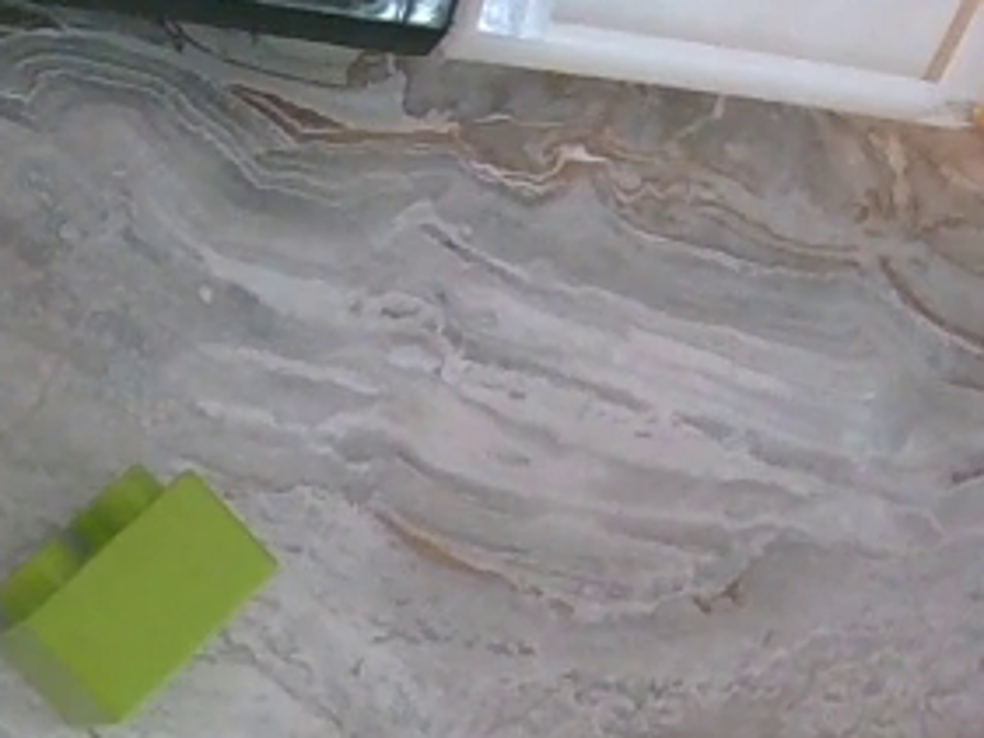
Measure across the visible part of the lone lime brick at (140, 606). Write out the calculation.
Real size: about 2.5 cm
Edge pixels: (67, 529), (190, 658)
Apparent size = sqrt((190 - 67)^2 + (658 - 529)^2) = 178 px
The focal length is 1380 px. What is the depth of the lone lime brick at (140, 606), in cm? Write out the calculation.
Distance = focal length * real size / apparent size = 1380 * 2.5 / 178 = 19.4 cm
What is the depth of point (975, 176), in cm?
32.0
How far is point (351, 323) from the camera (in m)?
0.244
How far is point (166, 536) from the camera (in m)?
0.190
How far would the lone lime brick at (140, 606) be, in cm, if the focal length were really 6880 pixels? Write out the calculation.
Distance = focal length * real size / apparent size = 6880 * 2.5 / 178 = 96.6 cm
